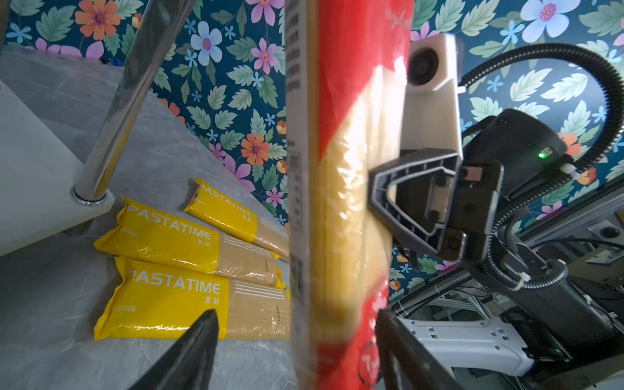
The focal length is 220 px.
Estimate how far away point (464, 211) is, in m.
0.15
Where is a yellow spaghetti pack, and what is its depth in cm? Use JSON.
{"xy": [152, 236], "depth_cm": 31.6}
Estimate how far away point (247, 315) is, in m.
0.35
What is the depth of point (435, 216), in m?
0.14
